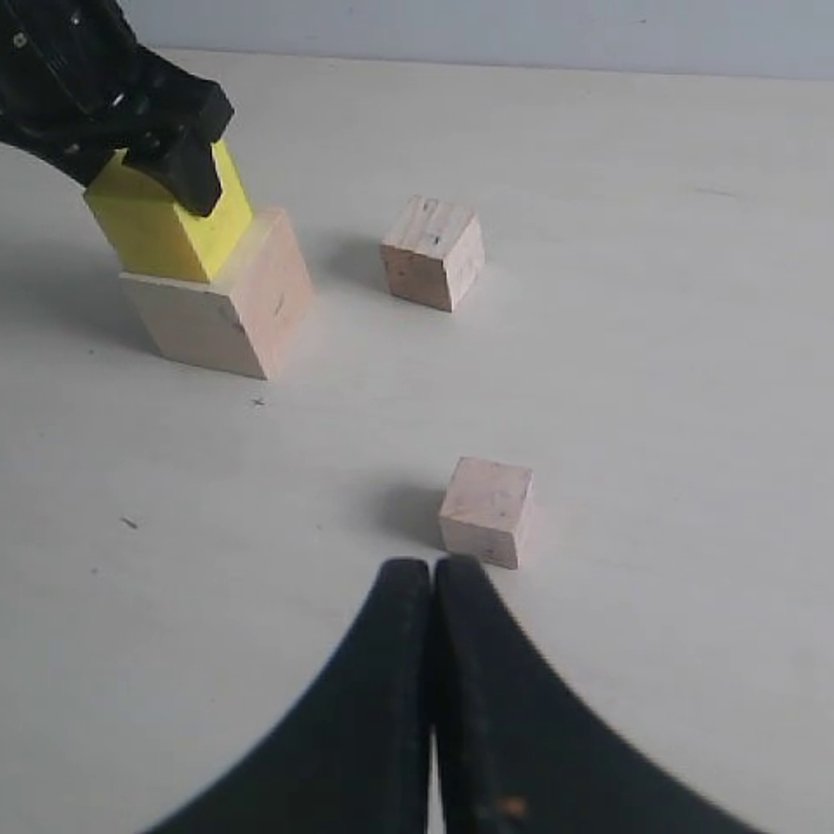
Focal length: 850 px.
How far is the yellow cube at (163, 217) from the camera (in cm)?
48.1
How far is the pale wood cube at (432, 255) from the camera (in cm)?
55.5
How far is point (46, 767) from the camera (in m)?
0.423
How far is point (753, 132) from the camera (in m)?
0.637
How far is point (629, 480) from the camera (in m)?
0.472
